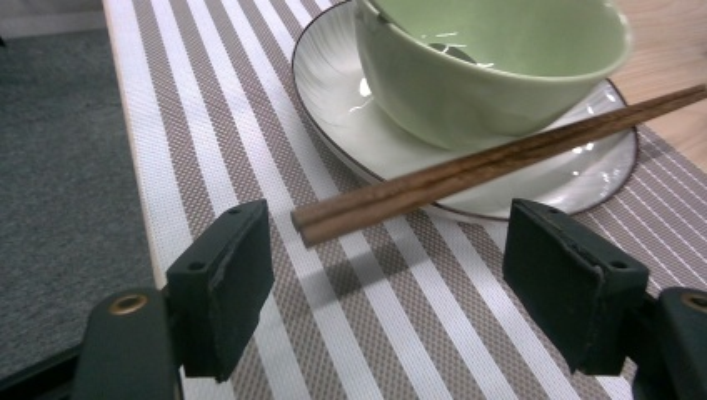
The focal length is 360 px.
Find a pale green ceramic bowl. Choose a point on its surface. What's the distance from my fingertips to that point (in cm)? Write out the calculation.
Where the fingertips would meet: at (385, 223), depth ~ 11.4 cm
Pale green ceramic bowl: at (546, 45), depth ~ 19.6 cm
Forward = object depth - fingertip depth = 19.6 - 11.4 = 8.2 cm
Right of the fingertips ~ 9.5 cm
Down from the fingertips ~ -9.2 cm
Total distance = sqrt(forward**2 + right**2 + down**2) = sqrt(8.2**2 + 9.5**2 + (-9.2)**2) = 15.6 cm
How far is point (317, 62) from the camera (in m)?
0.204
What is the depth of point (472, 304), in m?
0.152
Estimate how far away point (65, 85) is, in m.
1.091
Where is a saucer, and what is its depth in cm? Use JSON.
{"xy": [576, 179], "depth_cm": 17.9}
